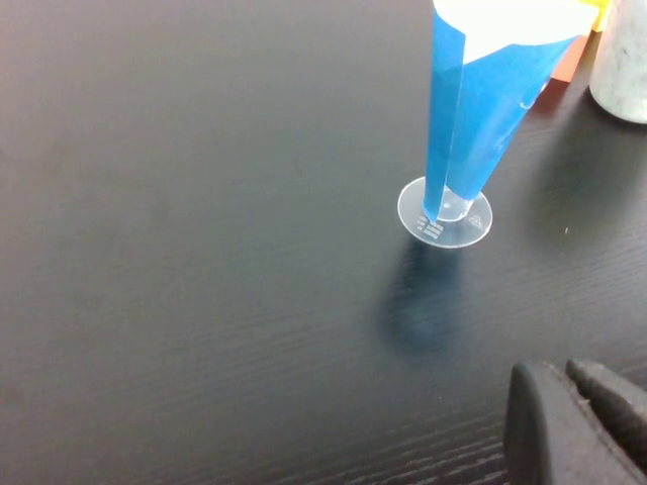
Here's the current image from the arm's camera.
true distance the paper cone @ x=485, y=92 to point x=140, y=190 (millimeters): 201
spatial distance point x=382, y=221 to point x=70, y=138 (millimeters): 197
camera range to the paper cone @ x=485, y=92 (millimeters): 241
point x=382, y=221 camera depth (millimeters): 336
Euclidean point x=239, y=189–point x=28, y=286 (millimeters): 119
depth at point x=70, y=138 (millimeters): 376
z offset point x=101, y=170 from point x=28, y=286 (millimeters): 53
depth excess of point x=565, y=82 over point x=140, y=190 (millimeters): 72
